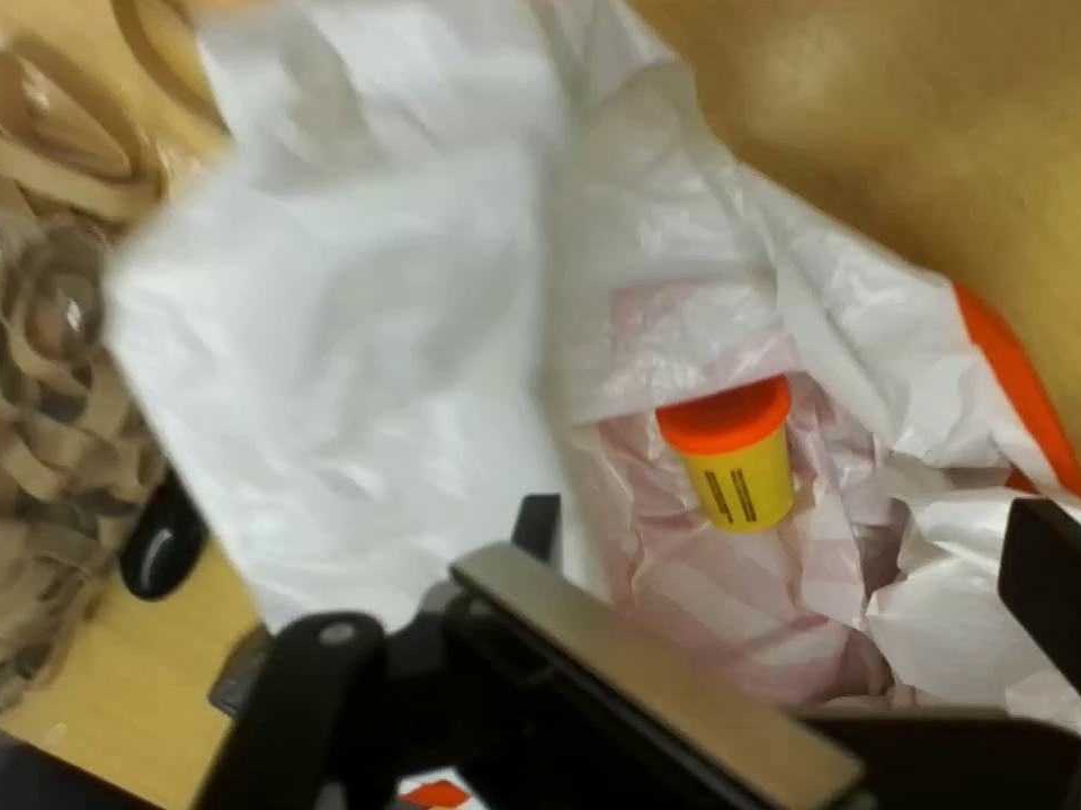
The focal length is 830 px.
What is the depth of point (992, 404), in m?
0.283
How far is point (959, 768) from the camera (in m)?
0.086
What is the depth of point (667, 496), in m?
0.354
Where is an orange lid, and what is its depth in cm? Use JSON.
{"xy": [729, 422], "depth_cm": 30.0}
